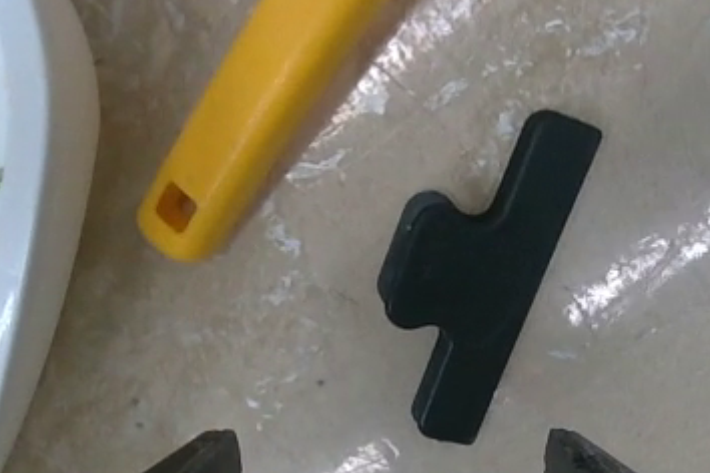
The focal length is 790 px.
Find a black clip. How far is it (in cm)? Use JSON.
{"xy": [482, 273], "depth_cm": 22.3}
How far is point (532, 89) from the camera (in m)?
0.22
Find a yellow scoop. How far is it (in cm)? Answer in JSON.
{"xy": [321, 43], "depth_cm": 18.7}
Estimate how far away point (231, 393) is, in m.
0.25
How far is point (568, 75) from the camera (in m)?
0.22
